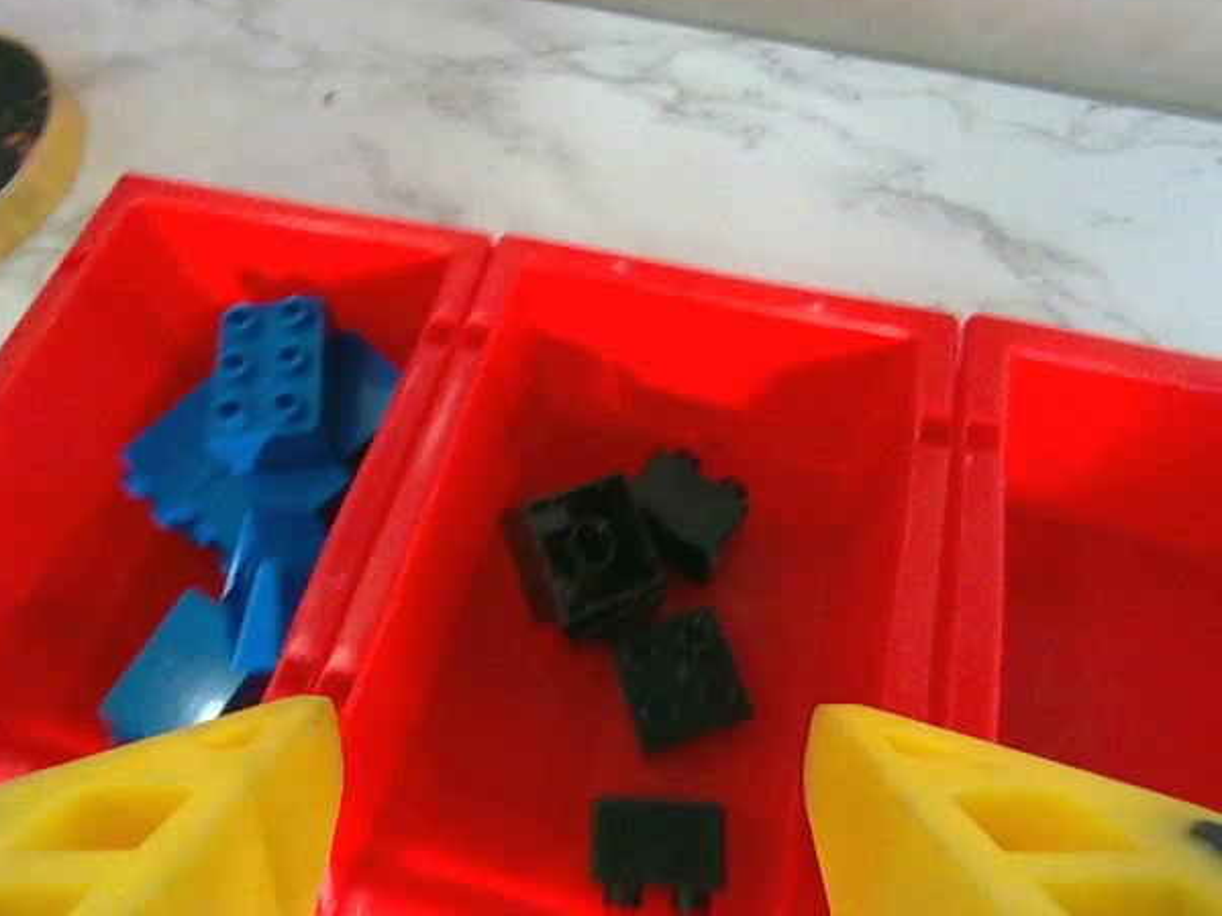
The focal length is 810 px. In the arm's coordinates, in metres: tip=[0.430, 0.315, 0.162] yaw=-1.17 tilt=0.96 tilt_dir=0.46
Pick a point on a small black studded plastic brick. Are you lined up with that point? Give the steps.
Small black studded plastic brick: pixel (580, 543)
Spot straight below the gripper: (611, 824)
Offset right in the image ≈ -0.006 m
Offset up in the image ≈ 0.065 m
Image right, in the arm's axes = (cos(yaw), sin(yaw)) = (cos(-1.17), sin(-1.17)) = (0.390, -0.921)
Image up, in the arm's axes = (-sin(yaw), cos(yaw)) = (0.921, 0.390)
Move = offset right × image right + offset up × image up = -0.006 × (0.390, -0.921) + 0.065 × (0.921, 0.390) = (0.058, 0.031) m
New position = tip + move = (0.430, 0.315) + (0.058, 0.031) = (0.488, 0.346) m
Length of the move = √(0.058² + 0.031²) = 0.066 m
Lined up (within 0.02 m)? 0.066 ≥ 0.02, so no
